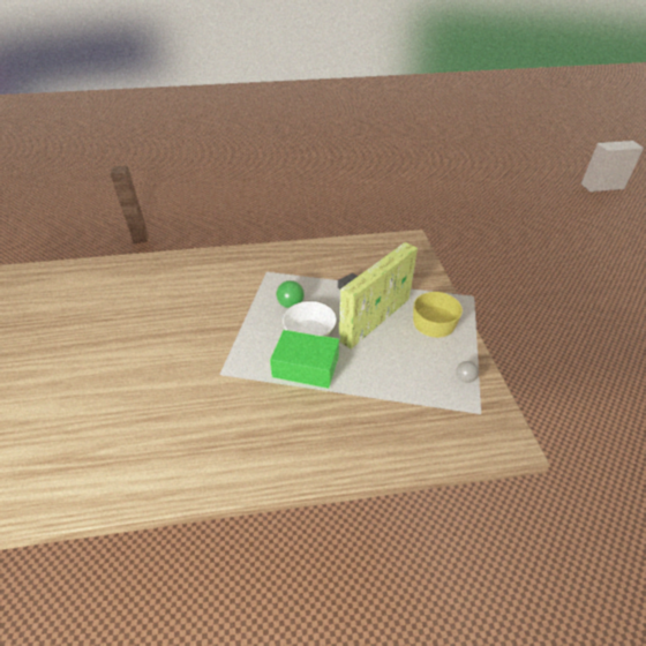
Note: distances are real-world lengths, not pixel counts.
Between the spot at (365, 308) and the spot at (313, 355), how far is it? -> 0.144 meters
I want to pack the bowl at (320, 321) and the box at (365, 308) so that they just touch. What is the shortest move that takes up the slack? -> 0.016 meters
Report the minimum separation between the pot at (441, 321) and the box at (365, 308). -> 0.034 meters
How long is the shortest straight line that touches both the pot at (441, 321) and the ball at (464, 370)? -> 0.091 meters
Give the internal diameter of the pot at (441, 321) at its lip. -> 0.099 meters
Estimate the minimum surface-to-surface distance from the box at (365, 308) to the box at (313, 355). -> 0.033 meters
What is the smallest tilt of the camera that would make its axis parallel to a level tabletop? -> 44°
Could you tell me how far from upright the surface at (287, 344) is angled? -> 90°
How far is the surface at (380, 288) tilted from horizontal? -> 90°
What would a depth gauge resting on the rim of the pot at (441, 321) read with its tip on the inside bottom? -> 0.038 meters
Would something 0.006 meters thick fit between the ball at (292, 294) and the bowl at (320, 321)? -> yes
